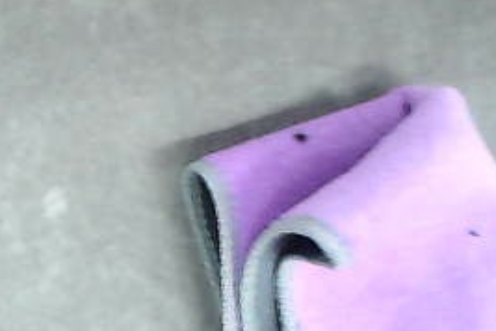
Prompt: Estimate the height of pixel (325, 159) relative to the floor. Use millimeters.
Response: 23

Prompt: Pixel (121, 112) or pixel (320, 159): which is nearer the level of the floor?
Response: pixel (121, 112)

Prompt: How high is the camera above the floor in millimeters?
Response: 292

